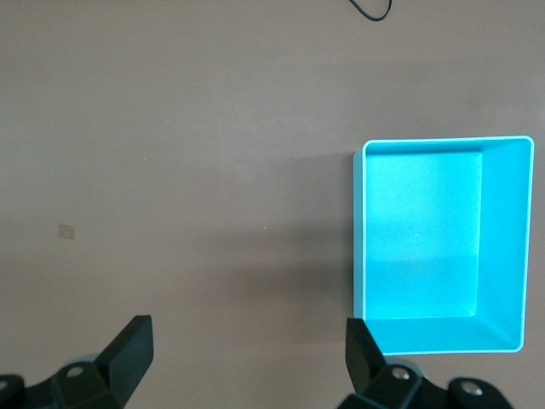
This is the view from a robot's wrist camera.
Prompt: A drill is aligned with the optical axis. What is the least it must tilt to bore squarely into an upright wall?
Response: Approximately 84 deg

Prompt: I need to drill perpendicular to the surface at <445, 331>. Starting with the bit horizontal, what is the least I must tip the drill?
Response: Approximately 2 deg

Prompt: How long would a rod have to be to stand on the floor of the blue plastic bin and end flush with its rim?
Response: Approximately 10.1 centimeters

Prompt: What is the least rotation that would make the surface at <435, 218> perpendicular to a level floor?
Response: Approximately 90 deg

